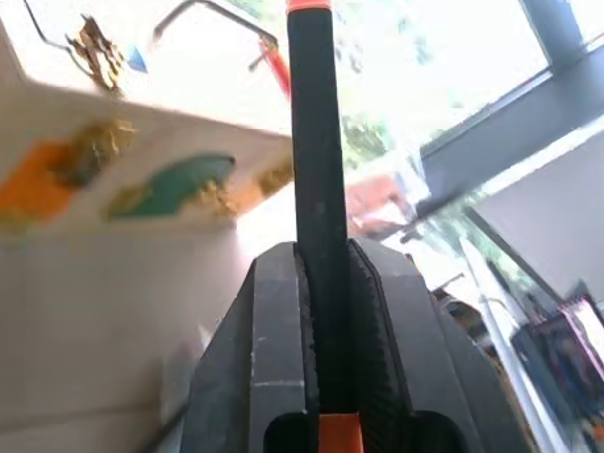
Q1. checking depth order, pixel (34, 249) or pixel (282, 271) nearer the camera?
A1. Pixel (282, 271).

Q2. The black barrel near (319, 182) closer than pixel (276, 102)?
A2. Yes.

Q3. Guess how far pixel (94, 84) is from the lens.
A3. 207 millimeters.

Q4. Depth estimate for pixel (205, 121), please.
A4. 272 millimeters.

